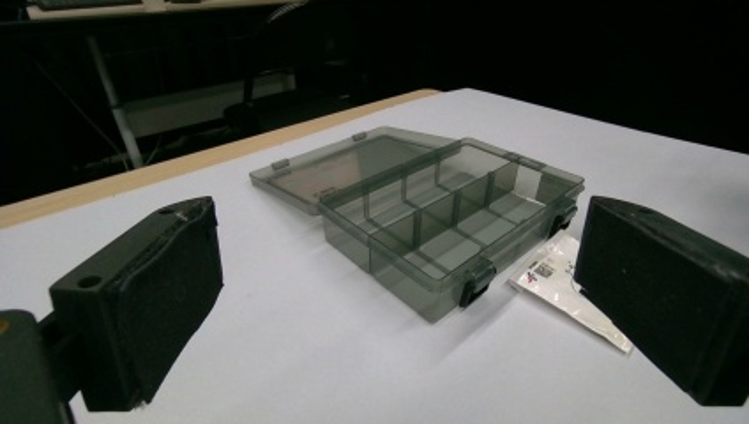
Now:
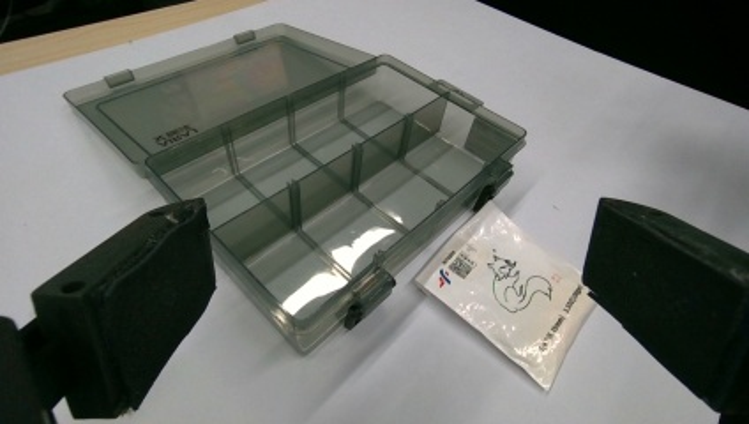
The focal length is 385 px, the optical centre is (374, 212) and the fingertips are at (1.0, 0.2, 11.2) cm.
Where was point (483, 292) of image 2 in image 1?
[564, 287]
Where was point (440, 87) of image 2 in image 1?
[512, 156]
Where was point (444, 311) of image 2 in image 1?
[534, 301]
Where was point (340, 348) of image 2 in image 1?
[457, 321]
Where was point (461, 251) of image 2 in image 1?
[543, 261]
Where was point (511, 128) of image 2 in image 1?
[571, 178]
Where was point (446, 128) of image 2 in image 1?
[518, 187]
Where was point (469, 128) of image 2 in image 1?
[537, 184]
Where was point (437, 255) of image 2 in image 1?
[523, 265]
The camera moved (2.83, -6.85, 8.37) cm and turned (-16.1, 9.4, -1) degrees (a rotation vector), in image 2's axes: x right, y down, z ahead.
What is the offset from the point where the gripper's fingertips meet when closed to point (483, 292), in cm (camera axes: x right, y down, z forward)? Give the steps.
Match in image 1: (564, 287)
Lens distortion: small
With the camera's turn undone = (564, 287) rotated by (16.1, -9.4, 1) degrees = (488, 179)
Disparity in y = 179 - 292 = -113 px
Pixels from centre = 179 - 212 = -33 px
Depth = (focal length * move down - pixels from centre * move ahead) / disparity = (385 * (-6.85) - (-33) * 8.37) / (-113) = (-2637.25 - (-276.21)) / (-113) = -2361.04 / (-113) = 20.9 cm
Right of the camera = (x - centre x) * depth / focal length = (483 - 374) * 20.9 / 385 = 5.9 cm
Down from the camera = (y - centre y) * depth / focal length = (292 - 212) * 20.9 / 385 = 4.3 cm
From the fingertips = (right, down, depth) - fingertips = (5.9, 4.3, 20.9) - (1.0, 0.2, 11.2) = (4.9, 4.1, 9.7) cm
Would the fingertips close on that exact spot? no
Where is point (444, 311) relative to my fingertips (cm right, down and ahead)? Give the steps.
Match in image 1: (534, 301)
Lens distortion: small
With the camera's turn undone = (534, 301) rotated by (16.1, -9.4, 1) degrees = (460, 191)
Disparity in y = 191 - 311 = -120 px
Pixels from centre = 191 - 212 = -21 px
Depth = (focal length * move down - pixels from centre * move ahead) / disparity = (385 * (-6.85) - (-21) * 8.37) / (-120) = (-2637.25 - (-175.77)) / (-120) = -2461.48 / (-120) = 20.5 cm
Right of the camera = (x - centre x) * depth / focal length = (444 - 374) * 20.5 / 385 = 3.7 cm
Down from the camera = (y - centre y) * depth / focal length = (311 - 212) * 20.5 / 385 = 5.3 cm
From the fingertips = (right, down, depth) - fingertips = (3.7, 5.3, 20.5) - (1.0, 0.2, 11.2) = (2.7, 5.1, 9.3) cm
Would the fingertips close on that exact spot? no
